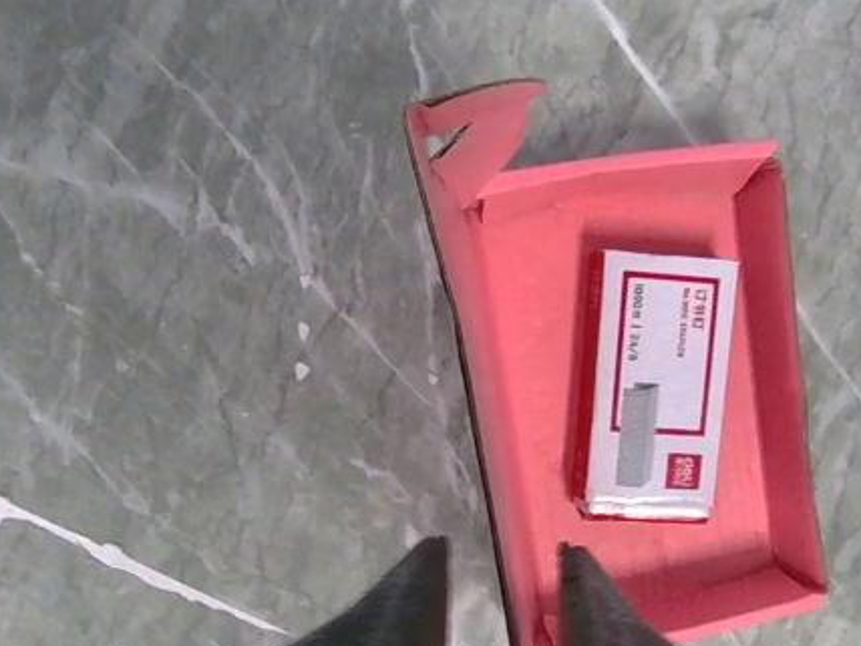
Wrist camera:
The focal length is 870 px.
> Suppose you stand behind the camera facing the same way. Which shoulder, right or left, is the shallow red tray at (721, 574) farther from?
left
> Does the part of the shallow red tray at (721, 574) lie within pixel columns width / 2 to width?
yes
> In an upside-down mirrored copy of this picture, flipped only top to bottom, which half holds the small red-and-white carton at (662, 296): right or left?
right
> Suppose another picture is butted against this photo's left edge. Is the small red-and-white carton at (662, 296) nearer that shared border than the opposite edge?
no
